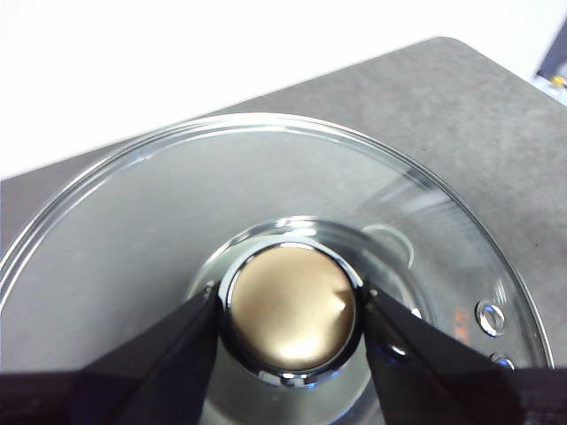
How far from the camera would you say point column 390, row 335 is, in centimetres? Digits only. 9.8
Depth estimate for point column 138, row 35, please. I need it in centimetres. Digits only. 61.0
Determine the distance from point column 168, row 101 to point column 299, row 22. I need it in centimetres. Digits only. 28.5
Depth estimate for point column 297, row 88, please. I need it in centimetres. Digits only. 86.5
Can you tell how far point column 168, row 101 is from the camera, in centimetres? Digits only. 71.3
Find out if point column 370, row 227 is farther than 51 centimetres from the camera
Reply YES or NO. NO
